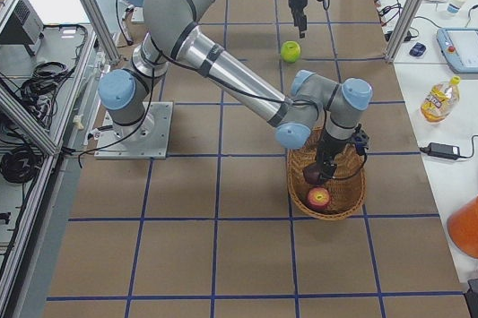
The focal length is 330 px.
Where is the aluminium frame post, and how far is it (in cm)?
(417, 1), 117.1 cm
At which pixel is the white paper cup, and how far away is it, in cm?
(458, 0), 163.8 cm
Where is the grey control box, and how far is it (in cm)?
(24, 26), 219.7 cm
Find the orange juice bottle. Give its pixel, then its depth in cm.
(443, 97), 125.8 cm
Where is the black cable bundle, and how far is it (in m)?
(21, 164), 1.985 m
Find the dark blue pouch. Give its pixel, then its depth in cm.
(419, 49), 152.0 cm
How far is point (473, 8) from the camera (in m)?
1.703
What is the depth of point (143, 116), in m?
1.130
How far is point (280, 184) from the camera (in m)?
1.121
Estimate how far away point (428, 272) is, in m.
0.972
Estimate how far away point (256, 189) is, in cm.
111.5
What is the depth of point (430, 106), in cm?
130.8
